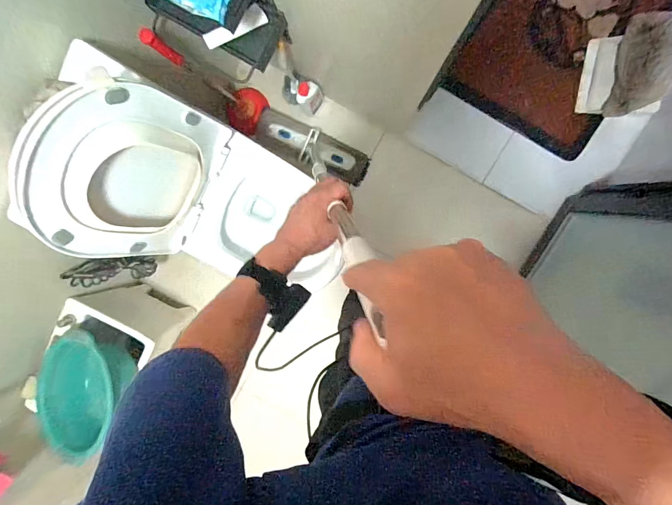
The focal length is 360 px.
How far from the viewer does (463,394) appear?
0.573 ft

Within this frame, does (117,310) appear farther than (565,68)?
Yes

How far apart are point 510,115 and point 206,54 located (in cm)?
103.6

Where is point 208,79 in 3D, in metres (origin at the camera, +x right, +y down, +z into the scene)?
(-0.394, -0.530, 1.094)

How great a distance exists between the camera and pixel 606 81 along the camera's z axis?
3.835 ft

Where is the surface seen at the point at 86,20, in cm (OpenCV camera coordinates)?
(-56.8, -52.6, 80.8)

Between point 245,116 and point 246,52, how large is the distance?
1.387 feet

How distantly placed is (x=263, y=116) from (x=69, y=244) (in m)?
0.83

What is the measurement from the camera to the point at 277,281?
1.487 feet

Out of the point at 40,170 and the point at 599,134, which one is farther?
the point at 599,134

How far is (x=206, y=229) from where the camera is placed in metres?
1.06

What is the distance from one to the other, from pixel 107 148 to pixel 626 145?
59.53 inches

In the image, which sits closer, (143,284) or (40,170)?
(40,170)

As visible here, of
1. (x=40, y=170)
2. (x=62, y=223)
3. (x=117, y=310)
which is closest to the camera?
(x=40, y=170)

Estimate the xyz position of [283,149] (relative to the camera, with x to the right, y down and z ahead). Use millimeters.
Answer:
(-199, -392, 1357)

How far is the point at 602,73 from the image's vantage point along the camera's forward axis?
1.17m

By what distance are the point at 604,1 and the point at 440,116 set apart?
64.5cm

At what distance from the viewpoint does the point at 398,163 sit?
135.6 cm

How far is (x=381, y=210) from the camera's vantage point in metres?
1.41

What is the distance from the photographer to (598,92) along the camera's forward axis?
1.19 m

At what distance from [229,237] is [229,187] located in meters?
0.17

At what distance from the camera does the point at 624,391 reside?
0.17m

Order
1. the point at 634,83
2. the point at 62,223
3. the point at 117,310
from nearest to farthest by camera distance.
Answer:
the point at 62,223, the point at 634,83, the point at 117,310
